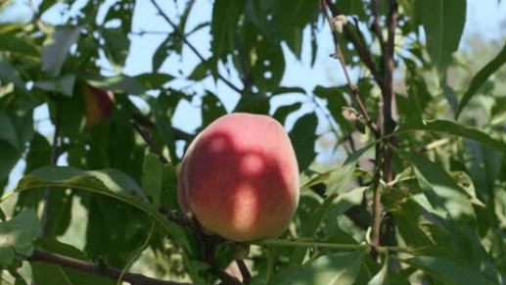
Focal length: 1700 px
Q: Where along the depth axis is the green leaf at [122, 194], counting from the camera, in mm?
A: 916
